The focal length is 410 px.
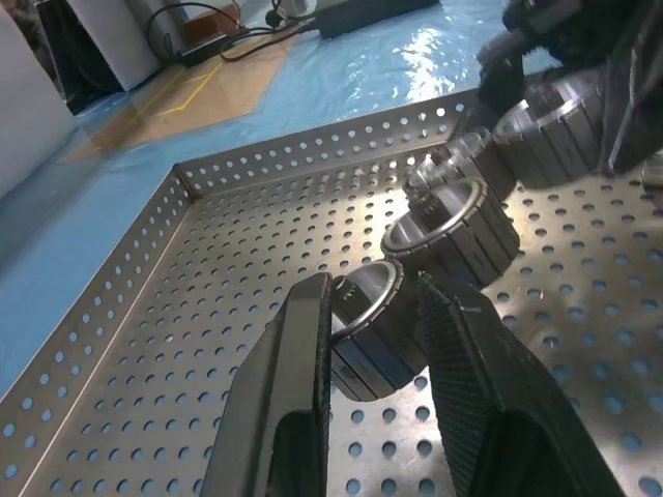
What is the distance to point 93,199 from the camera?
1.624 ft

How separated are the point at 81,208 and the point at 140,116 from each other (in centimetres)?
29.6

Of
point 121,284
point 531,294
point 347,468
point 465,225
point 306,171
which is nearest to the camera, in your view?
point 465,225

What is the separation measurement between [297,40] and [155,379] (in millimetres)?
695

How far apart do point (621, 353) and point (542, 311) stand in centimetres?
3.6

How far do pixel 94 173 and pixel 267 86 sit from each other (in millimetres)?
276

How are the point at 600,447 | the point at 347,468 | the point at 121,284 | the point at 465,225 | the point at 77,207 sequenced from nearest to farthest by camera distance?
the point at 465,225, the point at 600,447, the point at 347,468, the point at 121,284, the point at 77,207

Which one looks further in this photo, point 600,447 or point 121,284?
point 121,284

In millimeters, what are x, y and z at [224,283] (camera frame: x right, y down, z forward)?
(-76, 22, 292)

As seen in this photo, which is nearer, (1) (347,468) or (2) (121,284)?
(1) (347,468)

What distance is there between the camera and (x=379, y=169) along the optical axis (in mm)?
331

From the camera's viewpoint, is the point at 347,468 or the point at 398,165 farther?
the point at 398,165

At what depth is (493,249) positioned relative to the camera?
12.0cm

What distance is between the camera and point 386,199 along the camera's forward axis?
0.299 m

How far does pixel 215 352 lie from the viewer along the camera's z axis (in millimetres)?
246

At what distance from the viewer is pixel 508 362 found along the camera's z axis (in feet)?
0.211

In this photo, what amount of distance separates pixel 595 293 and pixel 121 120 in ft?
2.557

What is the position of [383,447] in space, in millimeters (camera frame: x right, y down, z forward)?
(23, 83, 173)

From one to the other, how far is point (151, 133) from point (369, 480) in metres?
0.606

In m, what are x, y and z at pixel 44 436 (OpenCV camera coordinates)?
(-0.165, 0.106, 0.232)

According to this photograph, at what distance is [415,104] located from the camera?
1.051ft

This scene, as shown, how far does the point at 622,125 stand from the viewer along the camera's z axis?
11.3cm

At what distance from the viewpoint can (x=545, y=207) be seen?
239 millimetres
